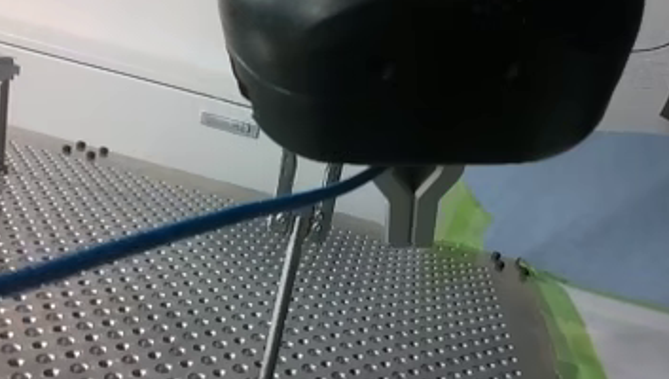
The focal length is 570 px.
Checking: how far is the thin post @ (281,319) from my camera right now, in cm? 31.8 centimetres
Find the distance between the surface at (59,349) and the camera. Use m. 0.336 metres
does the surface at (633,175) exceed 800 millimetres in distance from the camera yes
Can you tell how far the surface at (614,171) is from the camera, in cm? 99.9 centimetres
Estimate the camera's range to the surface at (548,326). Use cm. 52.3 centimetres
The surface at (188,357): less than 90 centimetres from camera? yes
